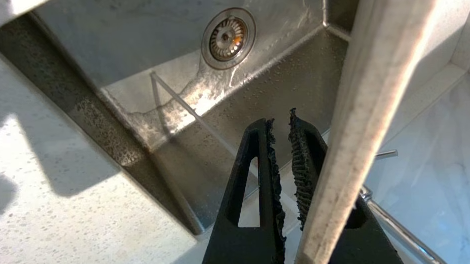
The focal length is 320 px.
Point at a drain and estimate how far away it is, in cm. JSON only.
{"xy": [229, 33], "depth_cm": 57.8}
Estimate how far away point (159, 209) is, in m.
0.391
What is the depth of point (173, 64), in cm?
54.2
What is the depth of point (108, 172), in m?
0.305
